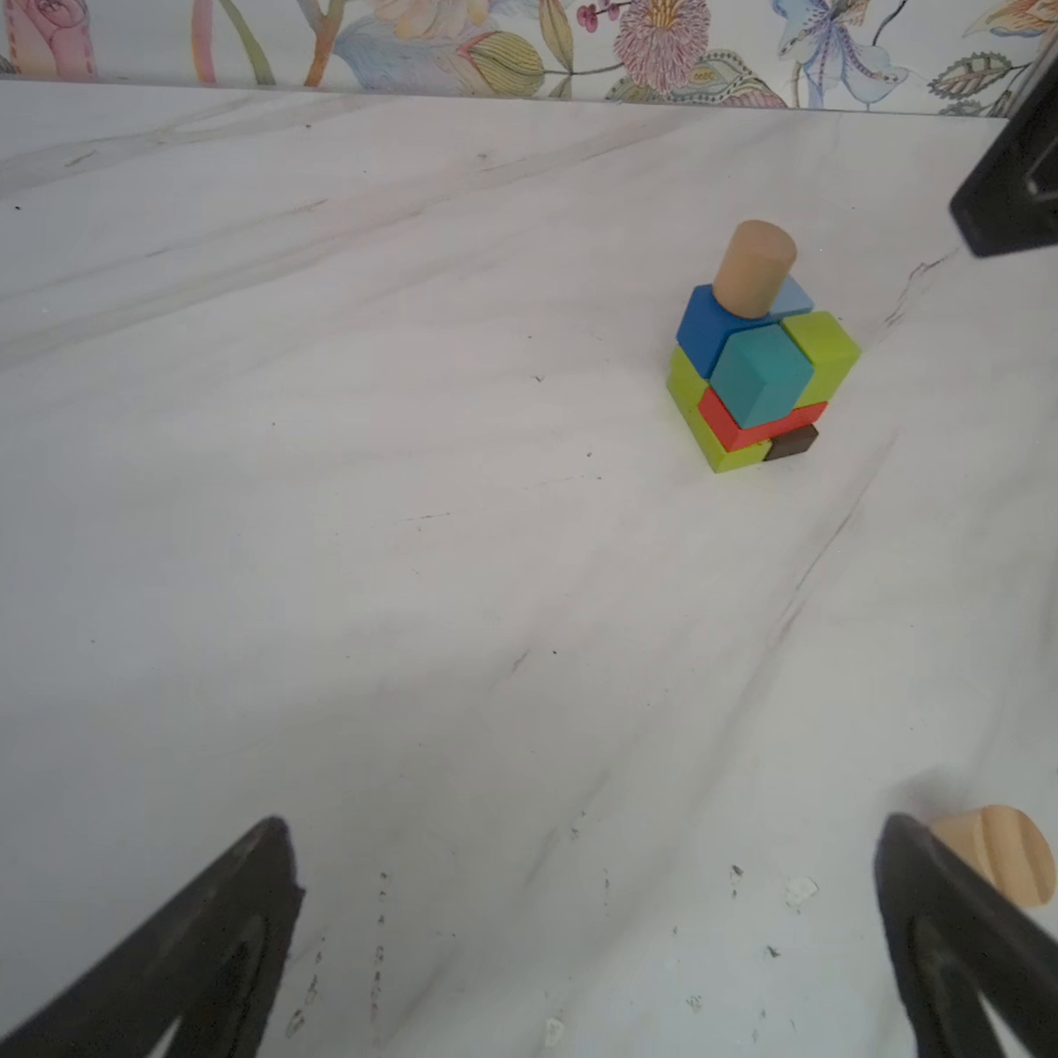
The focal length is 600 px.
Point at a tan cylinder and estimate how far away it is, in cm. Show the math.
Location: (757, 262)
Opposite edges: (724, 256), (783, 283)
Size in pixels = √((783 - 724)² + (283 - 256)²) = 65 px
Physical size ≈ 2.8 cm
Distance = focal length · physical size / size in pixels = 600 · 2.8 / 65 = 25.8 cm
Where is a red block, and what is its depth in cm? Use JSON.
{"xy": [716, 416], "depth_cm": 29.7}
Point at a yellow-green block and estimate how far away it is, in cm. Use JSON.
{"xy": [828, 346], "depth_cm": 28.2}
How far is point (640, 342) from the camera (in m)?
0.351
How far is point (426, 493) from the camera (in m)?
0.272
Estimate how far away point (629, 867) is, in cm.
20.8
